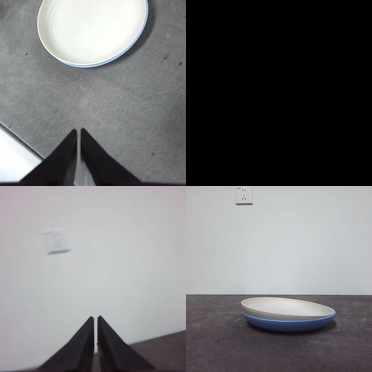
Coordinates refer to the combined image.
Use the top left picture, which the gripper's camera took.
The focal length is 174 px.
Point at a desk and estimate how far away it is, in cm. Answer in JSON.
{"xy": [137, 116], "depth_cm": 28.0}
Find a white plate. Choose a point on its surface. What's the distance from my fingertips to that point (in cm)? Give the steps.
Where the fingertips would meet: at (79, 134), depth ≈ 12.3 cm
White plate: at (90, 29), depth ≈ 34.5 cm
Forward = object depth - fingertip depth = 34.5 - 12.3 = 22.2 cm
Right of the fingertips ≈ 2.4 cm
Down from the fingertips ≈ -15.4 cm
Straight-line distance = √(forward² + right² + down²) = √(22.2² + 2.4² + (-15.4)²) = 27.1 cm
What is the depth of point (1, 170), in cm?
33.4
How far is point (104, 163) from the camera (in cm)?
7.8
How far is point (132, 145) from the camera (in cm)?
27.2
